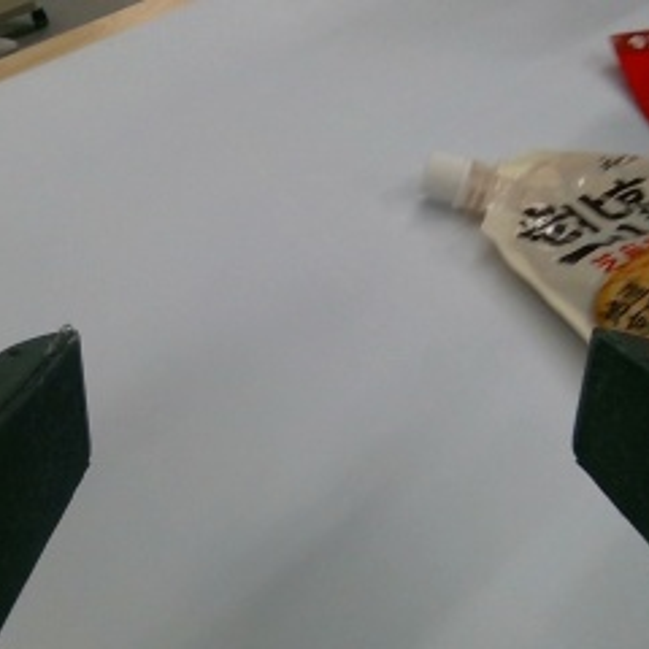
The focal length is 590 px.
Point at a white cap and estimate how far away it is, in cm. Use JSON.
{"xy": [447, 169], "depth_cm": 23.2}
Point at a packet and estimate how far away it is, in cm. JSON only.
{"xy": [639, 255], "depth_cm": 19.3}
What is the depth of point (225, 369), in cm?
20.4
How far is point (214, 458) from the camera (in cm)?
18.3
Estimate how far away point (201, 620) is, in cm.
15.3
